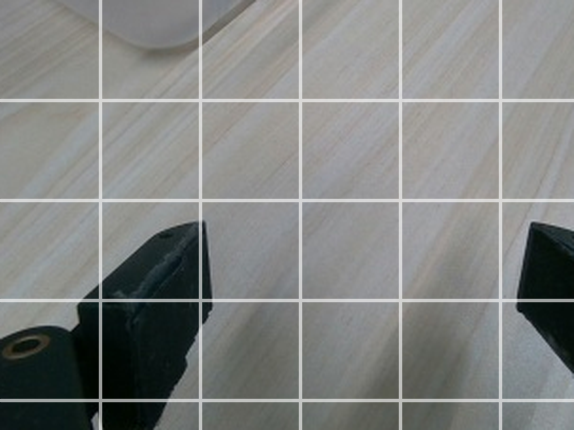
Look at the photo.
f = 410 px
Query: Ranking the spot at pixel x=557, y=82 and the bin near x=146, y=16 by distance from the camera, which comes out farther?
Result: the bin near x=146, y=16
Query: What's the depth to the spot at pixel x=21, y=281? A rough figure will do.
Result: 13 cm
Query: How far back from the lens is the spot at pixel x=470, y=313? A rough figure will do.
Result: 12 cm
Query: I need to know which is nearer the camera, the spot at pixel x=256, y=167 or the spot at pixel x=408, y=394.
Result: the spot at pixel x=408, y=394
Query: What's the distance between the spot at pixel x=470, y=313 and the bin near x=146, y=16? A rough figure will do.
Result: 17 cm
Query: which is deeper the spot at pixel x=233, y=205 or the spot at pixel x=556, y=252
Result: the spot at pixel x=233, y=205
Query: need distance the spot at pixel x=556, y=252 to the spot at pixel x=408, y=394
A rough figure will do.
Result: 6 cm
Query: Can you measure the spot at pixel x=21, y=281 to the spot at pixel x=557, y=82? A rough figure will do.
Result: 21 cm
